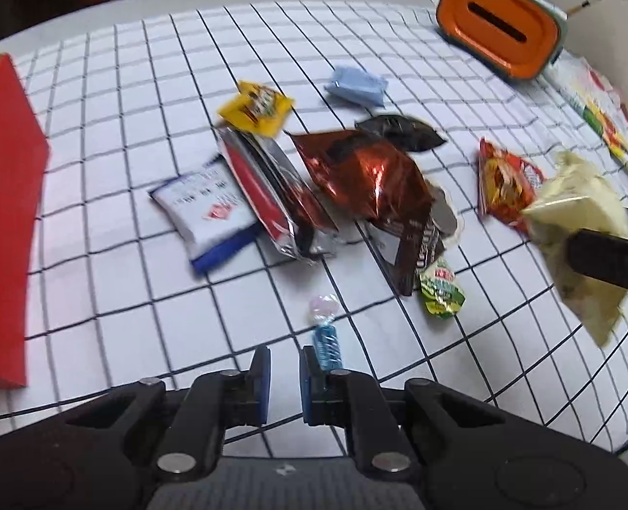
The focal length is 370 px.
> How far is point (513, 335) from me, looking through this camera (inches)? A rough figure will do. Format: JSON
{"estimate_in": 10}
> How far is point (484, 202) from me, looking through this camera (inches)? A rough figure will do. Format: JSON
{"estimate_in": 11}
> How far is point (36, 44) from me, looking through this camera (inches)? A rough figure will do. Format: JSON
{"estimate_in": 13}
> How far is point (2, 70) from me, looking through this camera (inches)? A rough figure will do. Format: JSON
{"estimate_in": 6}
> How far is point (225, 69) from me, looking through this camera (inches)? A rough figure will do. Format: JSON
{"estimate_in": 13}
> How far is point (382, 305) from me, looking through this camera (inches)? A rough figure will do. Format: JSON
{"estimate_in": 9}
